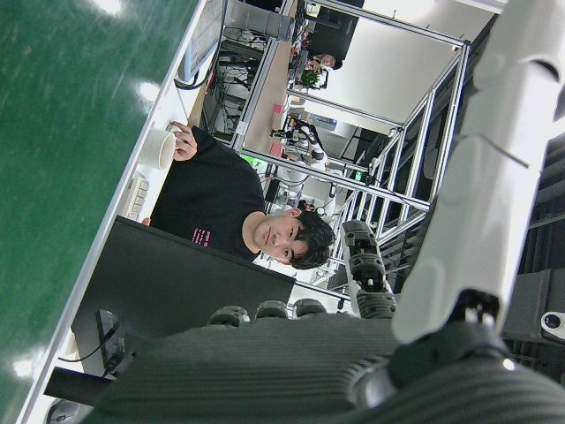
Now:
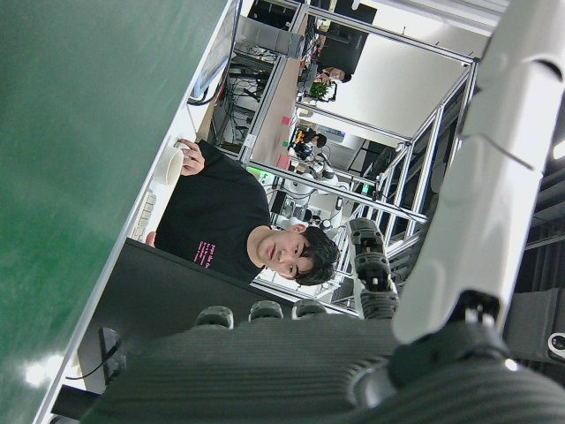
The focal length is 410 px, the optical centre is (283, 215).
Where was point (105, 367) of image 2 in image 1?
[103, 350]
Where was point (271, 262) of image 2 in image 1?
[266, 247]
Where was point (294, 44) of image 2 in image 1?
[284, 26]
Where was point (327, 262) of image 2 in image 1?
[323, 245]
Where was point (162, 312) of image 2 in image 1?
[160, 291]
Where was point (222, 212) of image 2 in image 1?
[216, 198]
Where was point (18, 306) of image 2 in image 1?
[15, 256]
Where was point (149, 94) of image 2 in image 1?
[142, 47]
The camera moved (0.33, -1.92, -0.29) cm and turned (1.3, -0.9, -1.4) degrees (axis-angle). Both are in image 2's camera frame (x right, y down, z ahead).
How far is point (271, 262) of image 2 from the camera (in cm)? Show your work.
Match in image 1: (266, 247)
Lens distortion: small
With the camera's turn undone = (266, 247) rotated by (-1.3, 0.9, 1.4) degrees = (272, 256)
Disparity in y = 256 - 262 = -6 px, too small to triangulate
Estimated depth: about 133.9 cm
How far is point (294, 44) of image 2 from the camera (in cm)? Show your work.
Match in image 1: (284, 26)
Lens distortion: small
With the camera's turn undone = (284, 26) rotated by (-1.3, 0.9, 1.4) degrees = (295, 37)
Disparity in y = 37 - 44 = -7 px, too small to triangulate
Estimated depth: about 126.0 cm
